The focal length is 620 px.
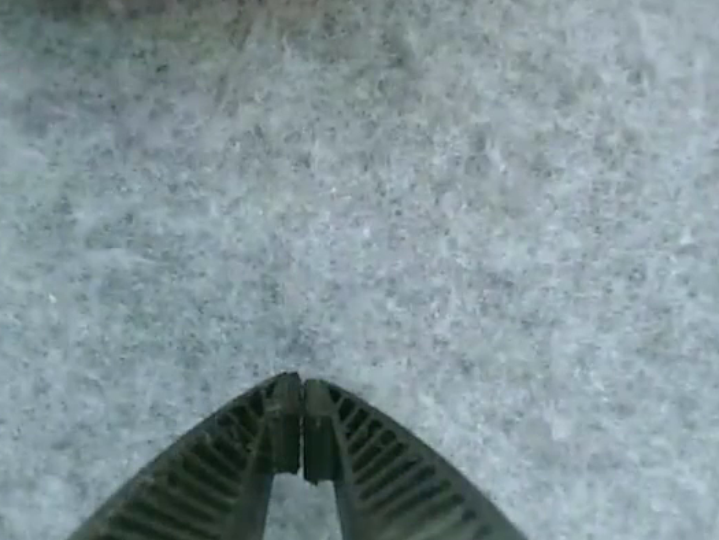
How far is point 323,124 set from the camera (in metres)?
0.138

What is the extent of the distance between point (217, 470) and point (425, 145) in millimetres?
79

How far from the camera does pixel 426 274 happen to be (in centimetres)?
13.2

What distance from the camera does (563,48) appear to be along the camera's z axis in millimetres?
136

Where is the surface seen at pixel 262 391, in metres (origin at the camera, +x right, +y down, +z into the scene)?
(-0.018, 0.023, 0.116)

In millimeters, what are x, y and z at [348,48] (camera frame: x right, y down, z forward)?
(-2, -49, 139)

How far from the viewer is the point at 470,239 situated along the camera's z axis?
133mm

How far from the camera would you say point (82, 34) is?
0.145 meters

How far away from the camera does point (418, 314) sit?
132 millimetres

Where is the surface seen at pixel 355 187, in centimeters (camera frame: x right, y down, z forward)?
(-0.1, -1.8, 13.6)

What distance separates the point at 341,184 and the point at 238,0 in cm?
4.8

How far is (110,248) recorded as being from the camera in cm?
13.9

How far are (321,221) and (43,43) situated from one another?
7.7cm

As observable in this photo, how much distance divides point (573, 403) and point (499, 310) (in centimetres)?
2.4

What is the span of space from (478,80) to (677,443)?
0.287 ft

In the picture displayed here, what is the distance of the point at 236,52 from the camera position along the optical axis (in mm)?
141

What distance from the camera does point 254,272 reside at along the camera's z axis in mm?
136

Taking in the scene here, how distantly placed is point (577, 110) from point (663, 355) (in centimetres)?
5.5
